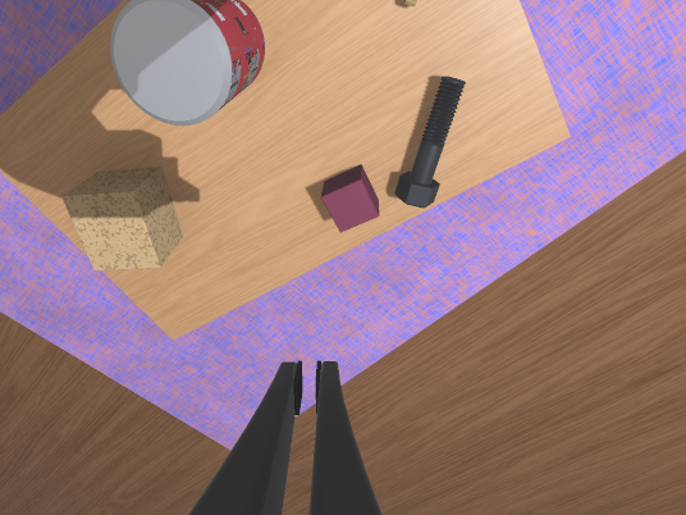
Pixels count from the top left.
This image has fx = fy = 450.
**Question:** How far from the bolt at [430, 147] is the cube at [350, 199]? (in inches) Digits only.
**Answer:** 3.0

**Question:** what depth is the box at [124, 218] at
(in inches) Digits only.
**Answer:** 14.7

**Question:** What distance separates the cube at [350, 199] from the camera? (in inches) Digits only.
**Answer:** 15.0

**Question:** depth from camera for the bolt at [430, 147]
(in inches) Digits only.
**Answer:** 14.5

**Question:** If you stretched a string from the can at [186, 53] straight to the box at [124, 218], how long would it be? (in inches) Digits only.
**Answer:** 6.7

